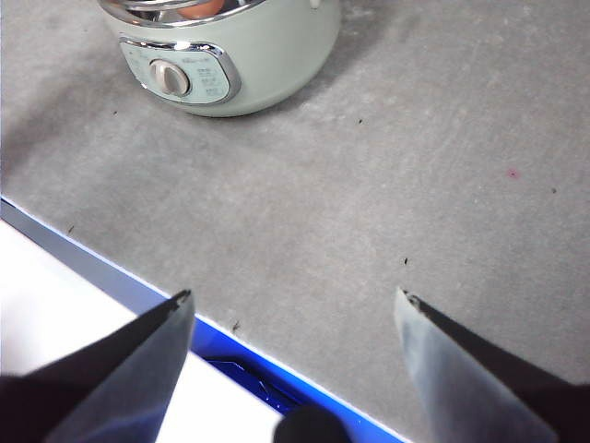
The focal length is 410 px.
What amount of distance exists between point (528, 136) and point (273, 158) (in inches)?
9.86

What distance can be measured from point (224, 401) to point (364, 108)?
317 mm

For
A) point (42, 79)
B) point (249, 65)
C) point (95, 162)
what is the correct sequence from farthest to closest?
1. point (42, 79)
2. point (95, 162)
3. point (249, 65)

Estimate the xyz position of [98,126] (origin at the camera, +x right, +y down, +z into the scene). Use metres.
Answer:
(-0.243, -0.111, 0.498)

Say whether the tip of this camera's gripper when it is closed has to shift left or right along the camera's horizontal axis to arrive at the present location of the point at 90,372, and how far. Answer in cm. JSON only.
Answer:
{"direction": "left", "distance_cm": 4.1}

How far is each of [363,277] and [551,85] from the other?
277 millimetres

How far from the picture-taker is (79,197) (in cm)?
45.6

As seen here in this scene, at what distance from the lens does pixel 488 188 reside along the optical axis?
1.256 feet

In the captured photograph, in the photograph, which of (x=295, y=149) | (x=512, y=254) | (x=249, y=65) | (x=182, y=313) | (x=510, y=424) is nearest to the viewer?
(x=510, y=424)

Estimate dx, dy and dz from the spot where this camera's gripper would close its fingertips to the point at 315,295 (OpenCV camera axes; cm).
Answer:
(1.1, 3.7, 24.2)

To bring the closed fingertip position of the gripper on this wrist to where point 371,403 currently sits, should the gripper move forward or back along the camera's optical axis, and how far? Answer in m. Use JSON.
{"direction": "forward", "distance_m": 0.198}

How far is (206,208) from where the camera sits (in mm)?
424

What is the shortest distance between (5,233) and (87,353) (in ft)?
1.49

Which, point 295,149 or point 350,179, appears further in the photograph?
point 295,149

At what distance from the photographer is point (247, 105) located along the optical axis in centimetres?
43.2

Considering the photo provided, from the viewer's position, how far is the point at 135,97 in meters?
0.51

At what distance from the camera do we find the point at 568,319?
323 millimetres

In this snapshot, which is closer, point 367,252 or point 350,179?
point 367,252

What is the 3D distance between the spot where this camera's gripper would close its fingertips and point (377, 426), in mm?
235

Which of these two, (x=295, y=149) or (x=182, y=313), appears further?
(x=295, y=149)

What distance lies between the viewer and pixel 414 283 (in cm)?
35.6

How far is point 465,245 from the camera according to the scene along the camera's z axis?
0.36 metres

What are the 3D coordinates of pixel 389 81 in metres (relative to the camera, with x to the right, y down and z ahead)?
(0.096, -0.152, 0.459)

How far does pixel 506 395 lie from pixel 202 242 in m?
0.36

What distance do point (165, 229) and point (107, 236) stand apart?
6.2 cm

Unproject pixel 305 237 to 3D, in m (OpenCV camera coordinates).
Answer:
(0.003, 0.016, 0.392)

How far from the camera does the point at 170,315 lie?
0.11 m
